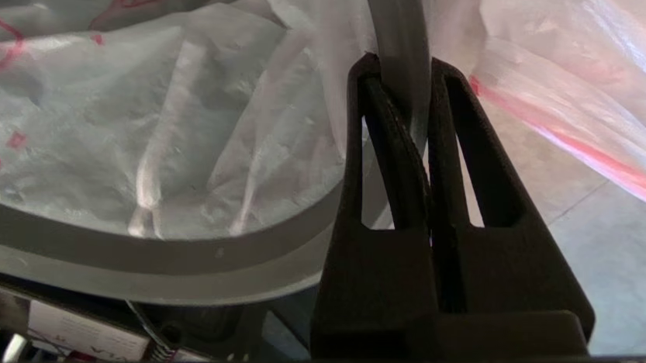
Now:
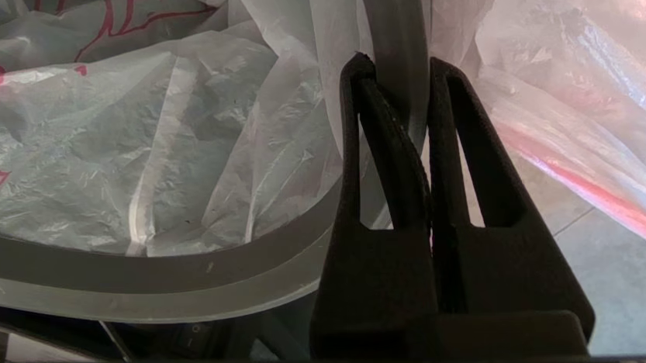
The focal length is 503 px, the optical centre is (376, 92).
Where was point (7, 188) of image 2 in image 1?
[23, 151]
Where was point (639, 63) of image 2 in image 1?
[644, 30]
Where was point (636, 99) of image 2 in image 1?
[641, 66]
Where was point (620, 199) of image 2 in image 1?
[626, 168]
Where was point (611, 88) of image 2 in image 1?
[616, 56]
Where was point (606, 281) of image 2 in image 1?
[616, 260]
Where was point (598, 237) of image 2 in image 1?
[607, 216]
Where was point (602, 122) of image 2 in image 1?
[607, 91]
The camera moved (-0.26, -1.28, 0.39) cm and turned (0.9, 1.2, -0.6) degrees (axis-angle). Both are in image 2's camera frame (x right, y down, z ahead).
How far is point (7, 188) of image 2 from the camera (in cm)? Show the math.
In image 1: (23, 151)
Lens distortion: small
With the camera's turn undone = (23, 151) rotated by (-0.9, -1.2, 0.6) degrees = (6, 156)
Shift in y = 156 - 188 = -32 px
Pixels from centre = 156 - 92 = 64 px
Depth = (focal length × move down - pixels from centre × move ahead) / shift = (503 × (-1.28) - 64 × 0.39) / (-32) = (-643.84 - 24.96) / (-32) = -668.8 / (-32) = 20.9 cm
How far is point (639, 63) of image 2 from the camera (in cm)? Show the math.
In image 1: (644, 30)
Lens distortion: small
With the camera's turn undone = (644, 30) rotated by (-0.9, -1.2, 0.6) degrees = (631, 41)
Shift in y = 41 - 63 = -22 px
Pixels from centre = 41 - 92 = -51 px
Depth = (focal length × move down - pixels from centre × move ahead) / shift = (503 × (-1.28) - (-51) × 0.39) / (-22) = (-643.84 - (-19.89)) / (-22) = -623.95 / (-22) = 28.4 cm
